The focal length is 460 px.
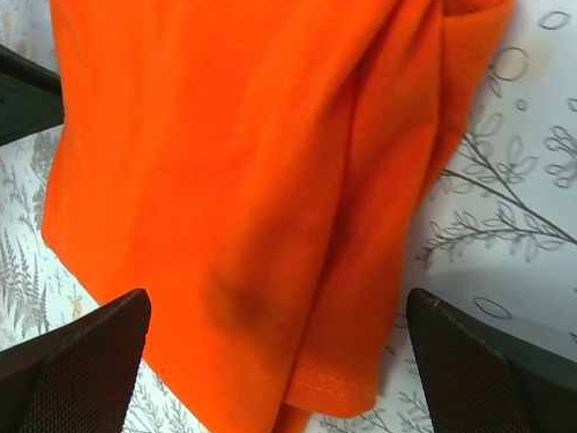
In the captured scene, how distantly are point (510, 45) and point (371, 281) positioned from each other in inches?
3.06

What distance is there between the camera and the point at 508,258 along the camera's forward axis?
131mm

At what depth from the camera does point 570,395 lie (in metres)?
0.064

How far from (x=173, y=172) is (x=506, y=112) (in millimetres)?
117

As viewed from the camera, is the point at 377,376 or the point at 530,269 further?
the point at 377,376

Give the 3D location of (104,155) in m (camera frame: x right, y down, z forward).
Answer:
(-0.088, -0.029, 0.217)

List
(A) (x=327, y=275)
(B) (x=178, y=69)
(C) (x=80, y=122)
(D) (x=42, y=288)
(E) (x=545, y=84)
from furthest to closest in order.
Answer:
(D) (x=42, y=288), (C) (x=80, y=122), (B) (x=178, y=69), (A) (x=327, y=275), (E) (x=545, y=84)

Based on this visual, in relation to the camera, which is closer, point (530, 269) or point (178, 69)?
point (530, 269)

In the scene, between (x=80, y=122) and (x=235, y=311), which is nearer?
(x=235, y=311)

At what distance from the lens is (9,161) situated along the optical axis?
391 mm

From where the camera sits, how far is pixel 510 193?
0.425 feet

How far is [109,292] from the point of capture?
22.0 centimetres

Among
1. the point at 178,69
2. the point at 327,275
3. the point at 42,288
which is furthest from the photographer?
the point at 42,288

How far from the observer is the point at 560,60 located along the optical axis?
120 millimetres

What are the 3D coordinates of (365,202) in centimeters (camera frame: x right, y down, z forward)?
(2.3, -0.4, 13.8)

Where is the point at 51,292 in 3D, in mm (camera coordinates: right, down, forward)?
(-191, 61, 357)

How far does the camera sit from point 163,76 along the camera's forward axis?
0.177m

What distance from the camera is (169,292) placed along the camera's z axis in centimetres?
18.9

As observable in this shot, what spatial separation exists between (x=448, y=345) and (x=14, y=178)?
39.8 centimetres

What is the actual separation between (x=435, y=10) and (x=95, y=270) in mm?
195

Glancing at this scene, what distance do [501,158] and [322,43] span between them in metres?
0.060

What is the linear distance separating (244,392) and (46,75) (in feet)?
0.735

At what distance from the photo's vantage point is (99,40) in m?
0.210
